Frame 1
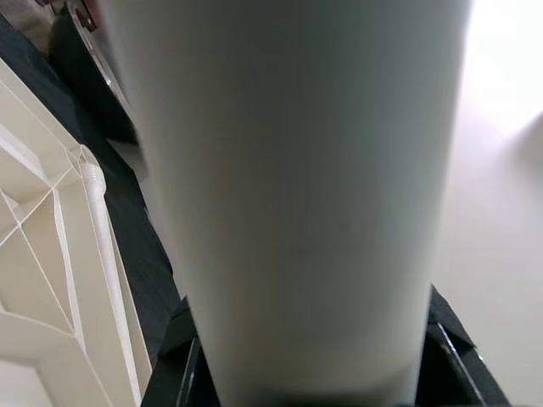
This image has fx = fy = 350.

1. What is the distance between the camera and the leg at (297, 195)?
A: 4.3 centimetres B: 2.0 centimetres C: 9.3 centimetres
A
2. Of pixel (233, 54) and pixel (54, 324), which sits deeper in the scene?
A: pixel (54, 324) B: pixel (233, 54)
A
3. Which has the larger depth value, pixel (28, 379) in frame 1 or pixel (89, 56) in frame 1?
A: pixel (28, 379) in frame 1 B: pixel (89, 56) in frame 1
B
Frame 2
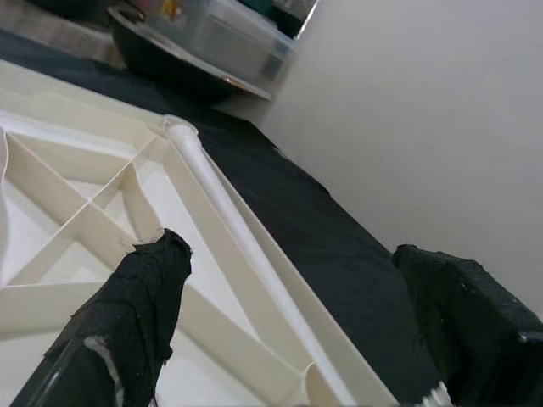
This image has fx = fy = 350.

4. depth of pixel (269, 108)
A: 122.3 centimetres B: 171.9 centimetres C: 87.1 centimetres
C
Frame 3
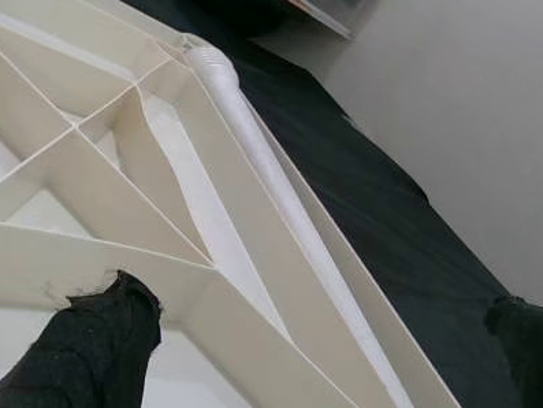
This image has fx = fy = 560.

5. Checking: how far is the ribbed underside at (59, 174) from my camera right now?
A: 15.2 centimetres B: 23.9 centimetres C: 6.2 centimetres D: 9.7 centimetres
B
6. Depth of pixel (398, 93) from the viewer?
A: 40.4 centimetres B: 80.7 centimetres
B
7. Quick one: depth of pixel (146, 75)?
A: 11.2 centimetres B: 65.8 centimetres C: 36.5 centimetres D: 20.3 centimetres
C
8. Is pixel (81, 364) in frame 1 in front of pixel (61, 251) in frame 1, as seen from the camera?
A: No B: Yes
B
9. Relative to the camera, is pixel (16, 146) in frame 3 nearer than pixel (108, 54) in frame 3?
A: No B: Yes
B
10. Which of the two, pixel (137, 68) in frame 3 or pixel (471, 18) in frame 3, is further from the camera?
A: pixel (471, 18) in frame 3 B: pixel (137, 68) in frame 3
A
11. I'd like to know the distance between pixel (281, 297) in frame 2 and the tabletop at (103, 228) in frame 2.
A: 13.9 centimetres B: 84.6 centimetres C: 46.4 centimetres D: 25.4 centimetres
A
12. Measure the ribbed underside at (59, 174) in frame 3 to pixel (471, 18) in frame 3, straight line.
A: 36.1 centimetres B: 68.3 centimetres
B
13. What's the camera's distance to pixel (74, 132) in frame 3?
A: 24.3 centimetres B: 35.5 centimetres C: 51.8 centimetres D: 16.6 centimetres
A
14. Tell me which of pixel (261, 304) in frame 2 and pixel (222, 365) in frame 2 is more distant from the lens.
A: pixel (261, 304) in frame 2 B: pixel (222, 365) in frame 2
A
